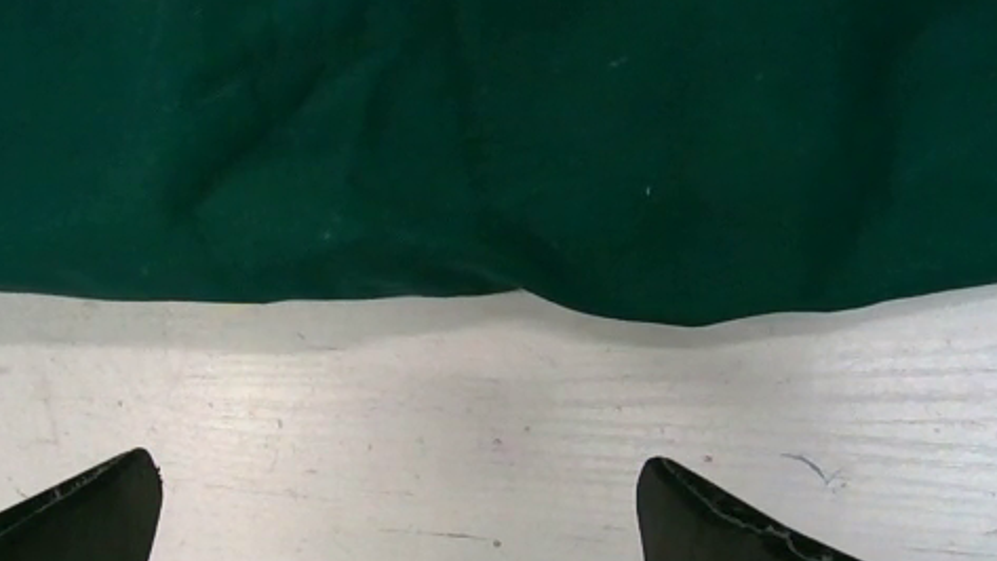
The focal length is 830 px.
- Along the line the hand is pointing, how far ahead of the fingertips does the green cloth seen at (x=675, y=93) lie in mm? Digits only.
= 93
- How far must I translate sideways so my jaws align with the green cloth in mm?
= right: 63
